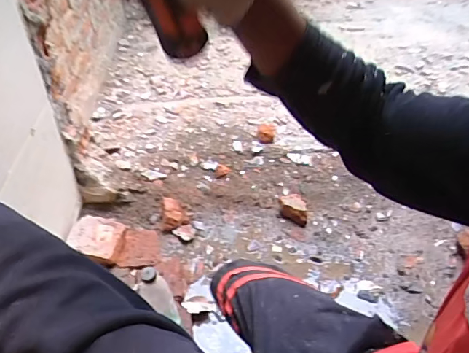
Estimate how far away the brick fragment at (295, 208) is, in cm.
115.8
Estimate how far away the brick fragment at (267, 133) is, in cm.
139.1
